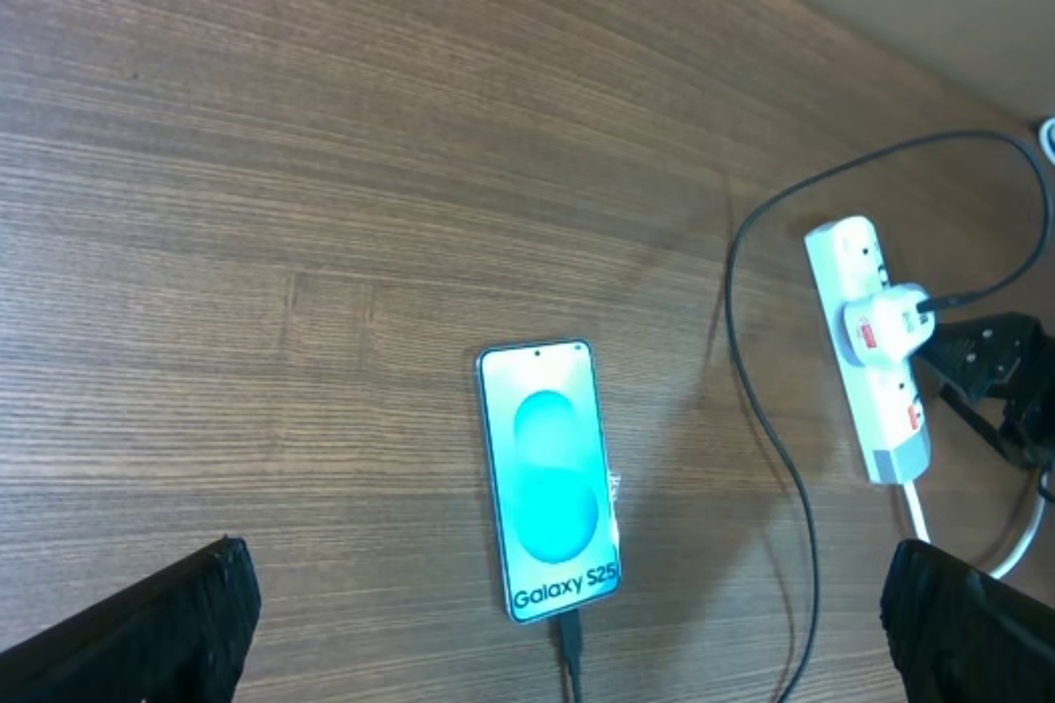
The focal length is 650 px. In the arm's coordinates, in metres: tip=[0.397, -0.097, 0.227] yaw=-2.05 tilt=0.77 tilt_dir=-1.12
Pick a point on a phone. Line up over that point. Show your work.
Phone: at (543, 424)
Going straight down, the gripper lands at: (313, 472)
Error right in the picture ≈ 0.117 m
Error up in the picture ≈ 0.025 m
Picture right, in the arm's axes = (cos(yaw), sin(yaw)) = (cos(-2.05), sin(-2.05)) = (-0.461, -0.887)
Picture up, in the arm's axes = (-sin(yaw), cos(yaw)) = (0.887, -0.461)
Move = error right × picture right + error up × picture up = 0.117 × (-0.461, -0.887) + 0.025 × (0.887, -0.461) = (-0.032, -0.115) m
New position = tip + move = (0.397, -0.097) + (-0.032, -0.115) = (0.365, -0.212) m
Length of the move = √((-0.032)² + (-0.115)²) = 0.119 m
Already lined up (within 0.02 m)? 0.119 ≥ 0.02, so no
